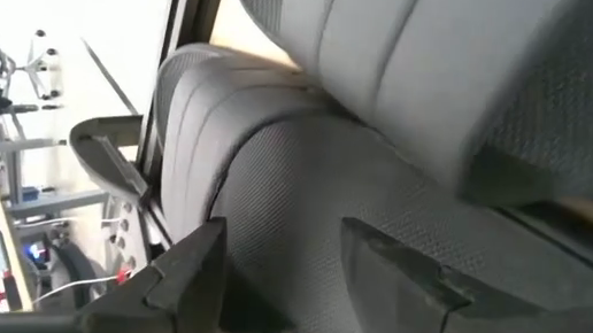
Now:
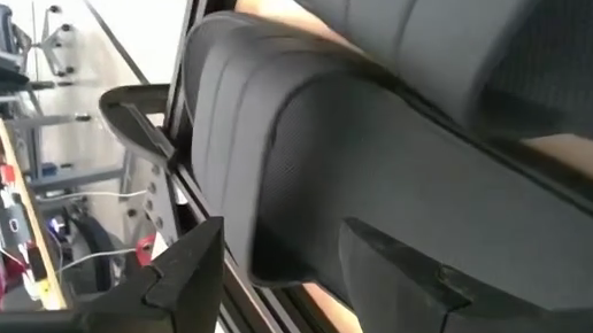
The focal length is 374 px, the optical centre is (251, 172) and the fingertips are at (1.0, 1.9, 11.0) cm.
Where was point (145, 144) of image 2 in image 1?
[116, 180]
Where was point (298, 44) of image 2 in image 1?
[270, 76]
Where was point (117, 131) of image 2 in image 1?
[87, 166]
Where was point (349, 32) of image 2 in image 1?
[321, 74]
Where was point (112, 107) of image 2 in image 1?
[82, 140]
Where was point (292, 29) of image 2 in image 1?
[265, 61]
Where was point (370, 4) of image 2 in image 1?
[346, 43]
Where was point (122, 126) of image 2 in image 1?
[92, 161]
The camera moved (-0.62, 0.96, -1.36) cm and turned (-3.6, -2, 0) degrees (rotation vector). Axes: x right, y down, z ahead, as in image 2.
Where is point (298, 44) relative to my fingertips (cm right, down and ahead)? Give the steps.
In image 1: (270, 76)
Lens distortion: small
With the camera's turn undone = (270, 76) rotated by (3.6, 2, 0) degrees = (284, 50)
Disparity in x = 284 - 298 = -14 px
Pixels from centre = 284 - 251 = 33 px
Depth = (focal length * move right - pixels from centre * move ahead) / disparity = (374 * (-0.62) - 33 * (-1.36)) / (-14) = (-231.88 - (-44.88)) / (-14) = -187 / (-14) = 13.4 cm
Right of the camera = (x - centre x) * depth / focal length = (298 - 251) * 13.4 / 374 = 1.7 cm
Down from the camera = (y - centre y) * depth / focal length = (44 - 172) * 13.4 / 374 = -4.6 cm
From the fingertips = (right, down, depth) - fingertips = (1.7, -4.6, 13.4) - (1.0, 1.9, 11.0) = (0.7, -6.5, 2.4) cm
Would closing now pinch that exact spot? no
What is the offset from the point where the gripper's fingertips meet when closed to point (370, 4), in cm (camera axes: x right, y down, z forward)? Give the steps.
In image 1: (346, 43)
Lens distortion: small, but the parallax is too slight for a reliable depth
Estimated depth ≈ 9.2 cm
Right of the camera = (x - centre x) * depth / focal length = (370 - 251) * 9.2 / 374 = 2.9 cm
Down from the camera = (y - centre y) * depth / focal length = (4 - 172) * 9.2 / 374 = -4.1 cm
From the fingertips = (right, down, depth) - fingertips = (2.9, -4.1, 9.2) - (1.0, 1.9, 11.0) = (1.9, -6.0, -1.8) cm
Would closing now pinch that exact spot? no
